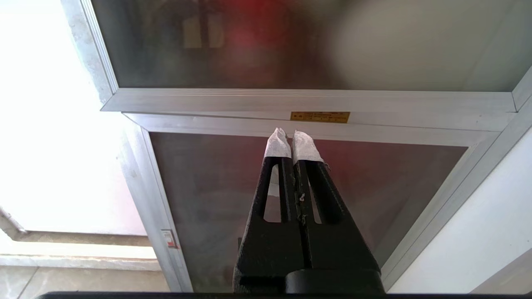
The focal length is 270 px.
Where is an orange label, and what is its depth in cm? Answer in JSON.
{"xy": [320, 116], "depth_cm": 39.5}
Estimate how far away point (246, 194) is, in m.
0.520
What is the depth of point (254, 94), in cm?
37.5
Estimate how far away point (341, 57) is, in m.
0.347
